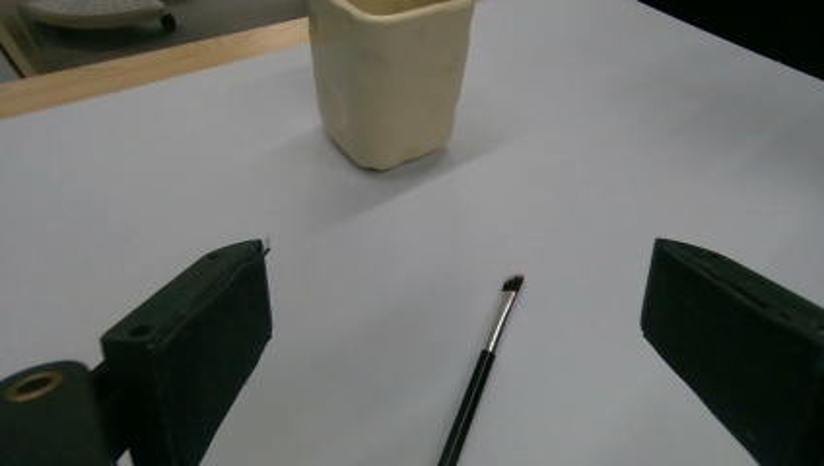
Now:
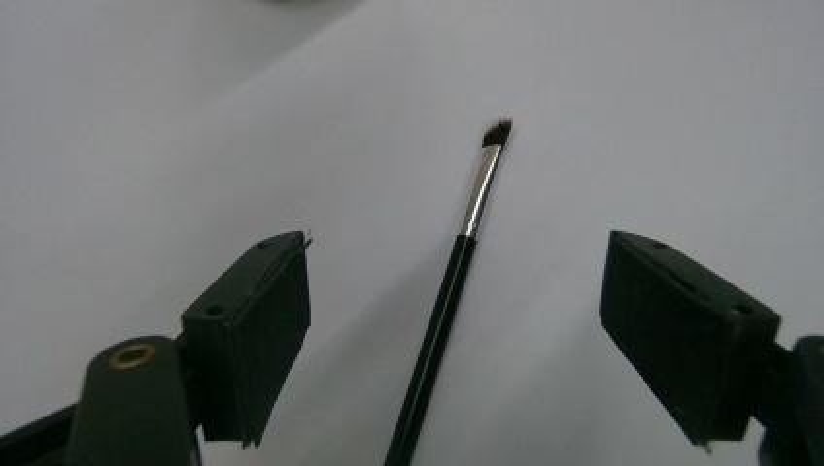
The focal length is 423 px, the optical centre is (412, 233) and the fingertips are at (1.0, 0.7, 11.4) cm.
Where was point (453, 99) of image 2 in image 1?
[484, 256]
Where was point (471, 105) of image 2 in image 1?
[496, 262]
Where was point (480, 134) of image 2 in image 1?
[501, 282]
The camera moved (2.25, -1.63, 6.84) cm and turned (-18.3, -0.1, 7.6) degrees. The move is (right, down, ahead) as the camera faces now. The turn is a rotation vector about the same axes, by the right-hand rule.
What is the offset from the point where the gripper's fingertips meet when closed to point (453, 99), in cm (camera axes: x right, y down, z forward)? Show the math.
In image 1: (484, 256)
Lens distortion: small
Without the rotation = (484, 256) rotated by (18.3, 0.1, -7.6) degrees = (481, 108)
Disparity in x = 481 − 453 = 28 px
Pixels from centre = 481 − 412 = 69 px
Depth = (focal length × move right − pixels from centre × move ahead) ÷ disparity = (423 × 2.25 − 69 × 6.84) ÷ 28 = (951.75 − 471.96) ÷ 28 = 479.79 ÷ 28 = 17.1 cm
Right of the camera = (x − centre x) × depth ÷ focal length = (453 − 412) × 17.1 ÷ 423 = 1.7 cm
Down from the camera = (y − centre y) × depth ÷ focal length = (99 − 233) × 17.1 ÷ 423 = -5.4 cm
Offset = (right, down, depth) − fingertips = (1.7, -5.4, 17.1) − (1.0, 0.7, 11.4) = (0.7, -6.1, 5.7) cm
Between the fingers? no
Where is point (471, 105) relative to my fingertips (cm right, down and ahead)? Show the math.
In image 1: (496, 262)
Lens distortion: small
Without the rotation = (496, 262) rotated by (18.3, 0.1, -7.6) degrees = (494, 113)
Disparity in x = 494 − 471 = 23 px
Pixels from centre = 494 − 412 = 82 px
Depth = (focal length × move right − pixels from centre × move ahead) ÷ disparity = (423 × 2.25 − 82 × 6.84) ÷ 23 = (951.75 − 560.88) ÷ 23 = 390.87 ÷ 23 = 17.0 cm
Right of the camera = (x − centre x) × depth ÷ focal length = (471 − 412) × 17.0 ÷ 423 = 2.4 cm
Down from the camera = (y − centre y) × depth ÷ focal length = (105 − 233) × 17.0 ÷ 423 = -5.1 cm
Offset = (right, down, depth) − fingertips = (2.4, -5.1, 17.0) − (1.0, 0.7, 11.4) = (1.4, -5.8, 5.6) cm
Between the fingers? no
